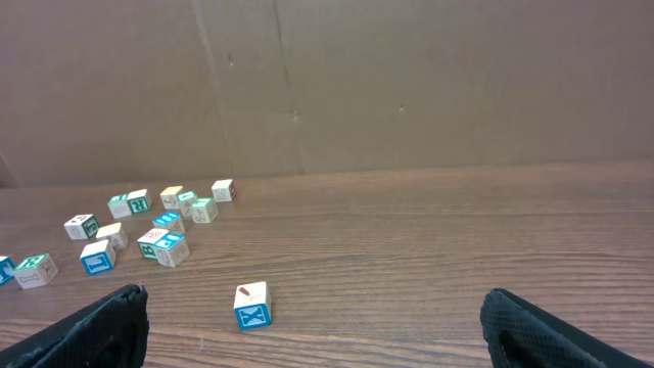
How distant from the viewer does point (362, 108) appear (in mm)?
584

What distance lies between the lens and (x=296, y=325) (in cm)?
32.1

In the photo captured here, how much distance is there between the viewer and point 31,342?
6.2 cm

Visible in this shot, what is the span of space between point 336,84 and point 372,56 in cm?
7.4

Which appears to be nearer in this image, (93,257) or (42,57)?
(93,257)

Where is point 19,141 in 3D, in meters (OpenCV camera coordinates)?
(-0.721, -0.097, 0.779)

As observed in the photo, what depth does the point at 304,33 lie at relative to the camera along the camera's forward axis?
1.788ft

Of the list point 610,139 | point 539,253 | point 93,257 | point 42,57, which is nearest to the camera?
point 539,253

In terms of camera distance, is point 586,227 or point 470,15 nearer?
point 586,227

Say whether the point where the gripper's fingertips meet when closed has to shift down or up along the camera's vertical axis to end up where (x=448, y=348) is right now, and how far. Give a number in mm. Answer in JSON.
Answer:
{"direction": "down", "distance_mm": 105}

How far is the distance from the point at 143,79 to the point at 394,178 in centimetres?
51.3

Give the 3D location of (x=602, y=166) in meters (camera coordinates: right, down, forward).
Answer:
(0.451, -0.027, 0.532)

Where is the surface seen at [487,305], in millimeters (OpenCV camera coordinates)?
(47, 35, 95)

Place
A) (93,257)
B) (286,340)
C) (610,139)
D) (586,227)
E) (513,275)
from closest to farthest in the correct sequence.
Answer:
(286,340) < (513,275) < (586,227) < (93,257) < (610,139)

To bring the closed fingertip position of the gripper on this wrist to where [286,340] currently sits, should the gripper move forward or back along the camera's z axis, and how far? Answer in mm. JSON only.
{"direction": "forward", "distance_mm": 212}

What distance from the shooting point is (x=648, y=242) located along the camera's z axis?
0.36 meters

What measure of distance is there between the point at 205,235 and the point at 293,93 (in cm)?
28.4

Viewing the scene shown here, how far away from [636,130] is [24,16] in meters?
1.10

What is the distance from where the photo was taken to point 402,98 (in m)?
0.57

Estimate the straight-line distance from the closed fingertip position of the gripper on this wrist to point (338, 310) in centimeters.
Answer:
25.5

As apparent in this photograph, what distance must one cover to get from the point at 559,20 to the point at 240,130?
548 mm

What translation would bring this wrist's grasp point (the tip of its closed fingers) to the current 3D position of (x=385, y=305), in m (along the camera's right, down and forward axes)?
(0.062, 0.087, 0.234)

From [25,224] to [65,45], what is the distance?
1.150 feet

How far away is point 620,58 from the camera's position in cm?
48.7

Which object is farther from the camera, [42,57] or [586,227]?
[42,57]

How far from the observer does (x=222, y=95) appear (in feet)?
2.02

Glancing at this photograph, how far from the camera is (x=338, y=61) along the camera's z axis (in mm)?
557
